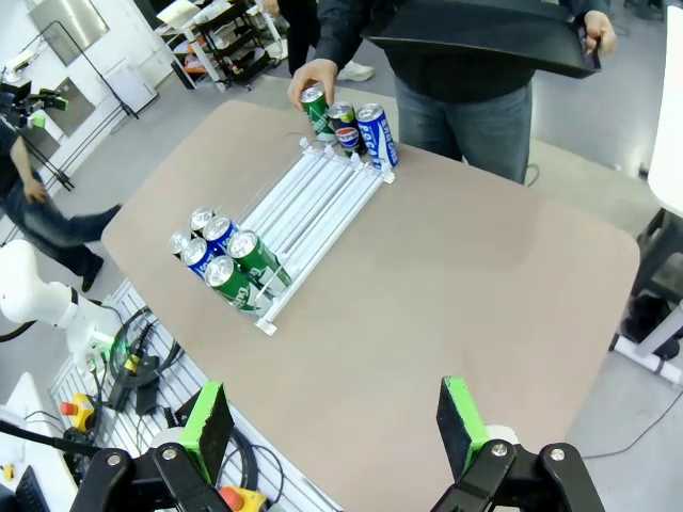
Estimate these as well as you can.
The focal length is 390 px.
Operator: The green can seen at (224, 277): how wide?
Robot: About 0.043 m
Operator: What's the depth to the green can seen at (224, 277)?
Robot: About 0.551 m
